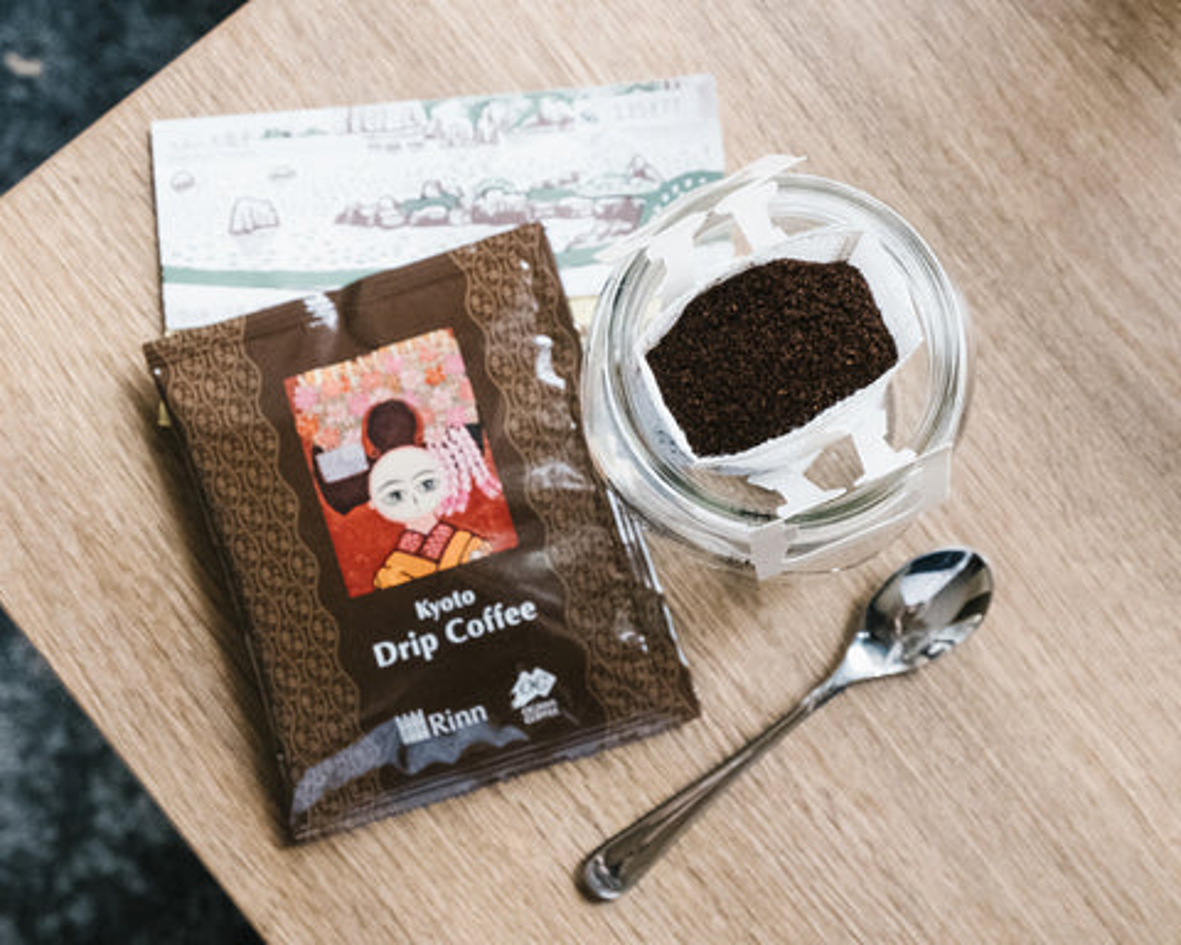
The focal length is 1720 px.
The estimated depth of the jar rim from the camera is 36.9 cm.
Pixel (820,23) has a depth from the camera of 42.8 cm.
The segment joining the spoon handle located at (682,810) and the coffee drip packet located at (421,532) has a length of 9.3 cm.
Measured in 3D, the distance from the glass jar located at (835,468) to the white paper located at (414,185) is 12.8 cm.
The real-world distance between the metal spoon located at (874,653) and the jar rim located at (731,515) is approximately 7.3 cm.
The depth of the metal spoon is 42.0 cm.
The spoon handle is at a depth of 42.0 cm.
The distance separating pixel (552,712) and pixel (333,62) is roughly 17.0 cm.
